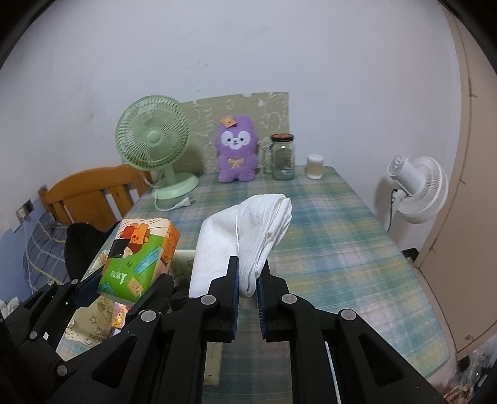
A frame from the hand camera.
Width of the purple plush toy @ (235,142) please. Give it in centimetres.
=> 12.6cm.
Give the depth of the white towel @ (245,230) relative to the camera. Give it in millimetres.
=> 124mm.
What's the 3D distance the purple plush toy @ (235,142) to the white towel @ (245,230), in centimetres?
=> 50.7cm.
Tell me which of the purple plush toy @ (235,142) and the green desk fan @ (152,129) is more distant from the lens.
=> The purple plush toy.
